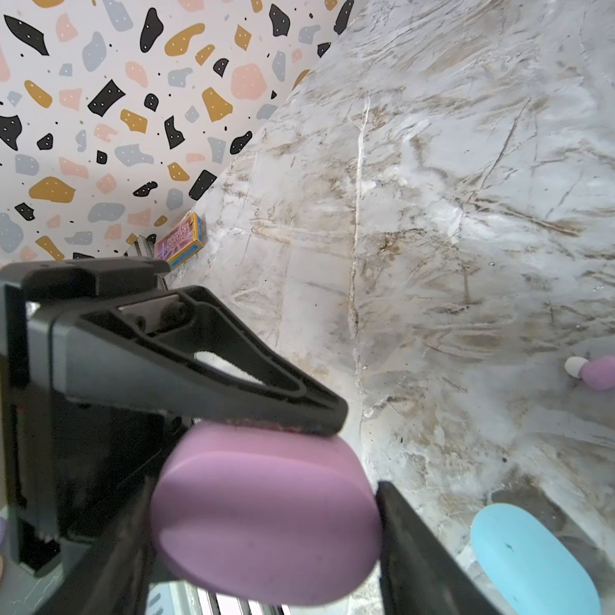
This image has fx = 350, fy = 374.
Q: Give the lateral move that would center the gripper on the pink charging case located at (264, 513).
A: From here, 0.1 cm right.
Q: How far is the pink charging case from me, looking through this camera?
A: 8.3 cm from the camera.
